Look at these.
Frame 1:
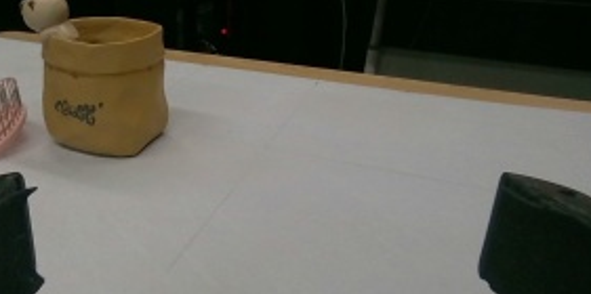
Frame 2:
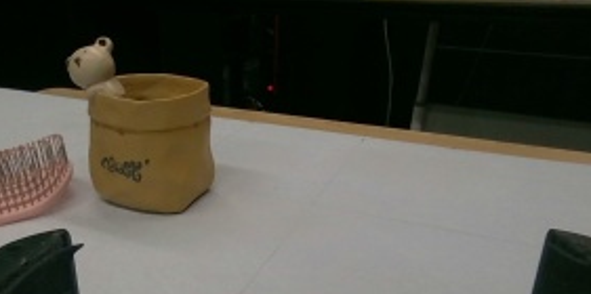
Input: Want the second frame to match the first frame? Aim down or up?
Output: Down.
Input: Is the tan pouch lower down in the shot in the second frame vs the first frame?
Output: Yes.
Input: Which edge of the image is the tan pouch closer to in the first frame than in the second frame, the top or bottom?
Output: Top.
